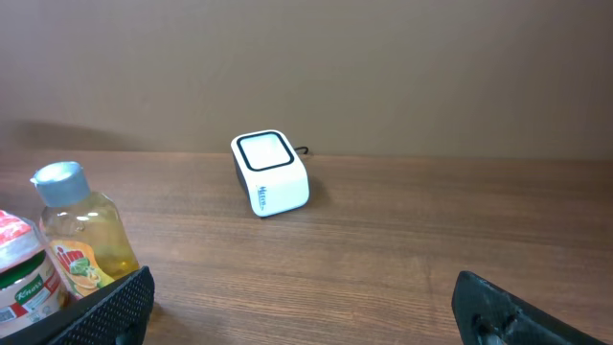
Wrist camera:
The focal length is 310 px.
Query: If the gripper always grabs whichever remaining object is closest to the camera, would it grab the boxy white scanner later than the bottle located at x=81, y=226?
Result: yes
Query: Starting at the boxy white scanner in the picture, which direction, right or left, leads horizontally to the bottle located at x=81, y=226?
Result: left
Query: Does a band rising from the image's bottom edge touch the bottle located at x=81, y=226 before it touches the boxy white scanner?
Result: yes
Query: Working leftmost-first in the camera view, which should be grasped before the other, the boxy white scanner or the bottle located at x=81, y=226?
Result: the bottle
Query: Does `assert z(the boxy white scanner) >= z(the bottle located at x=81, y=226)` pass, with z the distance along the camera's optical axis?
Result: yes
